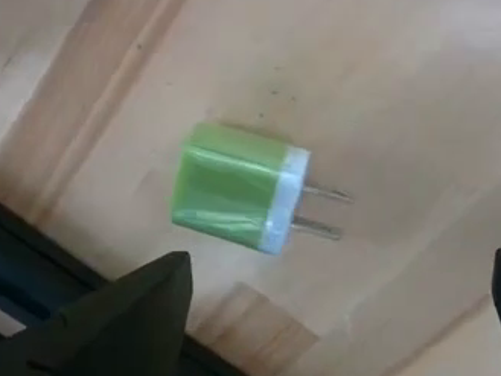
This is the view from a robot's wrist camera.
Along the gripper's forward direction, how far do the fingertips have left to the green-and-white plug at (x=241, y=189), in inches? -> 1.1
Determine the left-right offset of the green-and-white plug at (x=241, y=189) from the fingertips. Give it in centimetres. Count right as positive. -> -2.6
